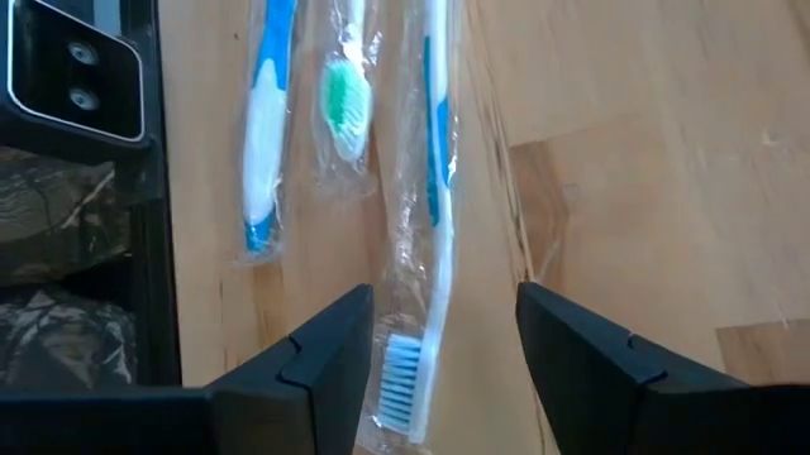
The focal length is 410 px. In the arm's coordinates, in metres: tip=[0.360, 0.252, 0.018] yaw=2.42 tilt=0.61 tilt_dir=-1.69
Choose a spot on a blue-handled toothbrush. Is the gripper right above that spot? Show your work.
Blue-handled toothbrush: pixel (263, 120)
Where the gripper would land: (470, 294)
Error right in the picture ≈ -0.072 m
Error up in the picture ≈ 0.062 m
Picture right, in the arm's axes = (cos(yaw), sin(yaw)) = (cos(2.42), sin(2.42)) = (-0.751, 0.661)
Picture up, in the arm's axes = (-sin(yaw), cos(yaw)) = (-0.661, -0.751)
Move = error right × picture right + error up × picture up = -0.072 × (-0.751, 0.661) + 0.062 × (-0.661, -0.751) = (0.013, -0.094) m
New position = tip + move = (0.360, 0.252) + (0.013, -0.094) = (0.373, 0.158) m
Length of the move = √(0.013² + (-0.094)²) = 0.095 m
Lined up (within 0.02 m)? 0.095 ≥ 0.02, so no
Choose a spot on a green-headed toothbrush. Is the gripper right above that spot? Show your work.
Green-headed toothbrush: pixel (342, 94)
Where the gripper would land: (470, 294)
Error right in the picture ≈ -0.038 m
Error up in the picture ≈ 0.065 m
Picture right, in the arm's axes = (cos(yaw), sin(yaw)) = (cos(2.42), sin(2.42)) = (-0.751, 0.661)
Picture up, in the arm's axes = (-sin(yaw), cos(yaw)) = (-0.661, -0.751)
Move = error right × picture right + error up × picture up = -0.038 × (-0.751, 0.661) + 0.065 × (-0.661, -0.751) = (-0.014, -0.074) m
New position = tip + move = (0.360, 0.252) + (-0.014, -0.074) = (0.346, 0.178) m
Length of the move = √((-0.014)² + (-0.074)²) = 0.075 m
Lined up (within 0.02 m)? 0.075 ≥ 0.02, so no
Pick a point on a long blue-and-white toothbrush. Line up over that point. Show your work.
Long blue-and-white toothbrush: pixel (443, 238)
Where the gripper would land: (470, 294)
Error right in the picture ≈ -0.008 m
Error up in the picture ≈ 0.018 m
Picture right, in the arm's axes = (cos(yaw), sin(yaw)) = (cos(2.42), sin(2.42)) = (-0.751, 0.661)
Picture up, in the arm's axes = (-sin(yaw), cos(yaw)) = (-0.661, -0.751)
Move = error right × picture right + error up × picture up = -0.008 × (-0.751, 0.661) + 0.018 × (-0.661, -0.751) = (-0.006, -0.019) m
New position = tip + move = (0.360, 0.252) + (-0.006, -0.019) = (0.354, 0.233) m
Length of the move = √((-0.006)² + (-0.019)²) = 0.01992 m
Lined up before moving (within 0.02 m)? 0.01992 < 0.02, so yes
